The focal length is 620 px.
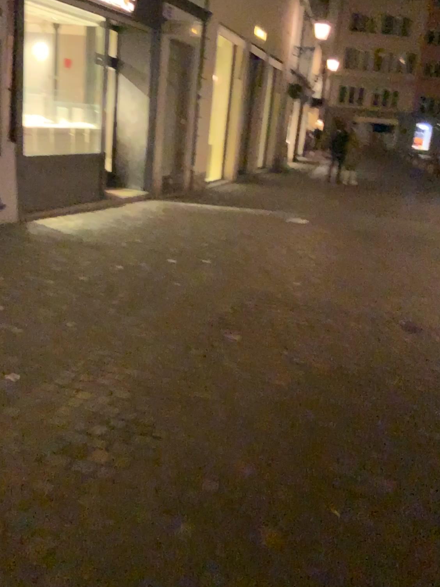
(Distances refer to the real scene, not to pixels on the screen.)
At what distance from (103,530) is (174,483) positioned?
41cm

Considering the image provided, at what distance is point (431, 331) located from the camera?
503 cm

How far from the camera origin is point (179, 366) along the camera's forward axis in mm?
3770

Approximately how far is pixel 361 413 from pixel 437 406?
0.50 meters

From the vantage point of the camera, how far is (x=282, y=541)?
220 cm

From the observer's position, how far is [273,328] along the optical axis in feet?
15.3

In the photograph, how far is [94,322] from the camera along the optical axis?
14.4 ft

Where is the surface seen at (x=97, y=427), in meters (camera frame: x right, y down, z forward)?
(-0.57, 0.63, 2.90)

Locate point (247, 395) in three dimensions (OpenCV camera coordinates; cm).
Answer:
(15, 56, 343)

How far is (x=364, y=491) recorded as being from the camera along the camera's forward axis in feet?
8.49

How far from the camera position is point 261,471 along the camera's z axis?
8.69 feet

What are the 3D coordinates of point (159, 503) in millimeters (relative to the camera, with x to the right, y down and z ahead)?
(-230, 795, 2345)

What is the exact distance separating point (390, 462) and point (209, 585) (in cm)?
122

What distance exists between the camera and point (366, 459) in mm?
2851

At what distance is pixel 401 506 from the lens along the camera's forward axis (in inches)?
99.0
